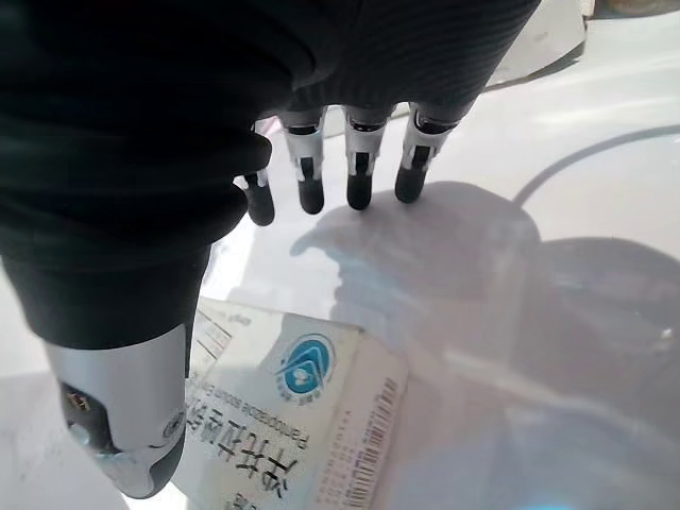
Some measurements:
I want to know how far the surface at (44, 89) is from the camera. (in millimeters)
The camera is 37 mm from the surface at (44, 89).
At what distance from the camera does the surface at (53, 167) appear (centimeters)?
The depth is 4.0 cm.
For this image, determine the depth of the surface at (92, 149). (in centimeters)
Depth: 4.1 cm.
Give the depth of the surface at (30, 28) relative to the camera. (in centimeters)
3.4 cm or so.
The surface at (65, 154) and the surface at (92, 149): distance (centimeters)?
Somewhere around 0.3 cm.
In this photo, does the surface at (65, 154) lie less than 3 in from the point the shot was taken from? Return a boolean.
True
